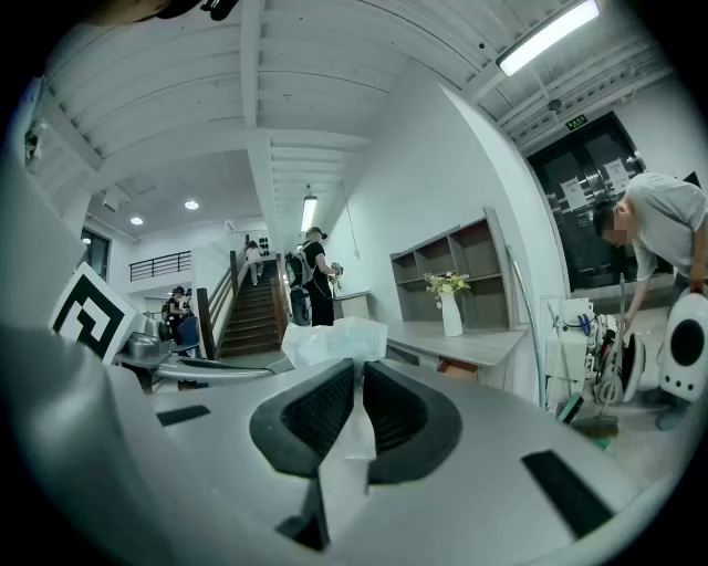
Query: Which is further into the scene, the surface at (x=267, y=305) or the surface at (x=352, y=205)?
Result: surface at (x=267, y=305)
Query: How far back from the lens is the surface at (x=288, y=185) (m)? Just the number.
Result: 2.35
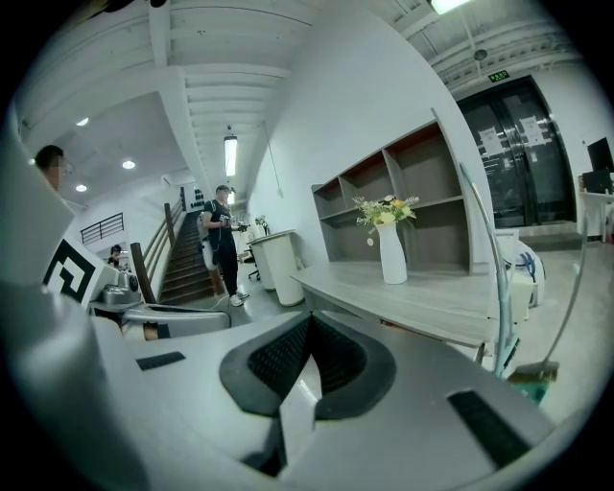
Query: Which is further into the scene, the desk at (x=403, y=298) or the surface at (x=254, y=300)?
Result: surface at (x=254, y=300)
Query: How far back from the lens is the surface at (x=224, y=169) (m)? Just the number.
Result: 2.91
